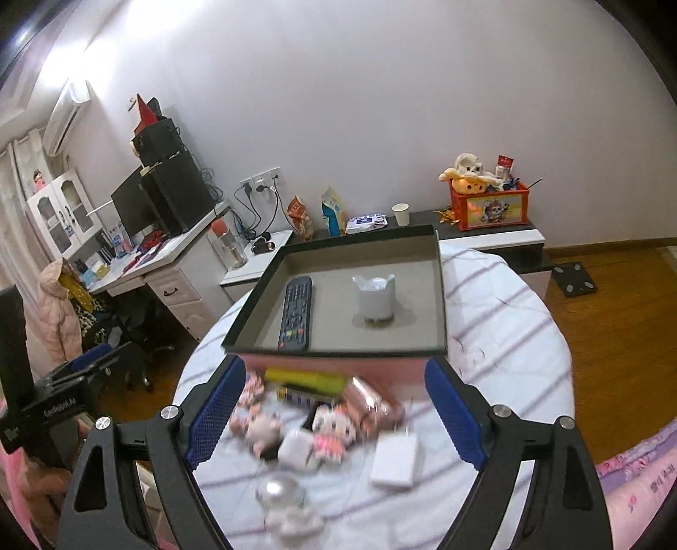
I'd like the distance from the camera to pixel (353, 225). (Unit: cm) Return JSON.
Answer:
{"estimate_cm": 121.3}
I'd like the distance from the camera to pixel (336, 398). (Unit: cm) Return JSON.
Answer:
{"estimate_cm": 27.1}
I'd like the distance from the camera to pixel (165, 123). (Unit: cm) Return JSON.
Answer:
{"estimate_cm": 90.1}
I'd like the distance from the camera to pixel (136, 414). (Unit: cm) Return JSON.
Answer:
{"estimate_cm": 126.2}
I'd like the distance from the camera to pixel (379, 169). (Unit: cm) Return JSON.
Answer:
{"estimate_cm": 110.3}
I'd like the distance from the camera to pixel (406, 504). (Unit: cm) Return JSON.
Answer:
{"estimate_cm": 16.5}
